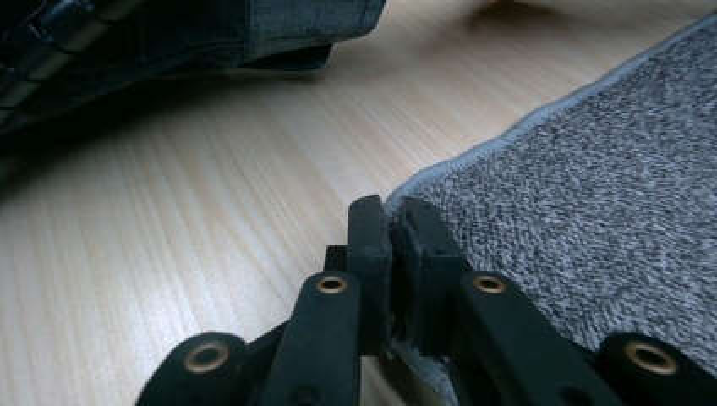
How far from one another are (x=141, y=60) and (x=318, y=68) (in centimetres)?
6.9

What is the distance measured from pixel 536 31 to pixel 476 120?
73 mm

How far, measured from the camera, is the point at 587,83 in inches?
6.19

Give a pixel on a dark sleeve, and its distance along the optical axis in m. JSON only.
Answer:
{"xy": [210, 32], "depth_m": 0.128}

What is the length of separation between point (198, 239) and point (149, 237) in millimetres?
16

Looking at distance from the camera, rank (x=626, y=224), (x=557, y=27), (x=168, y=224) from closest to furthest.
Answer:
(x=626, y=224)
(x=168, y=224)
(x=557, y=27)

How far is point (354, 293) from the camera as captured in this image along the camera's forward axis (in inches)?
2.60

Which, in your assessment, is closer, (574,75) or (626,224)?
(626,224)

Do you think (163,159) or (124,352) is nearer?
(124,352)

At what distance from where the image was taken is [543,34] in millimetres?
177

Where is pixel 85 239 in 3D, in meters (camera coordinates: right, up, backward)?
(-0.088, -0.012, -0.118)

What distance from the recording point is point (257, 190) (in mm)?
128

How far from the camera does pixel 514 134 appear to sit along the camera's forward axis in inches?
5.14

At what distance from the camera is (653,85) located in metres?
0.15

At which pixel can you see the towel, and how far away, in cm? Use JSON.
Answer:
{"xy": [592, 195], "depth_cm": 10.6}

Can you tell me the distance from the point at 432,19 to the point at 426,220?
0.457 feet

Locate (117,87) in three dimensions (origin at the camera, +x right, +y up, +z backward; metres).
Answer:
(-0.084, 0.040, -0.127)

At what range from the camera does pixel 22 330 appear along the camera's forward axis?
102mm

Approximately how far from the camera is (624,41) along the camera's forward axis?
17.4 cm
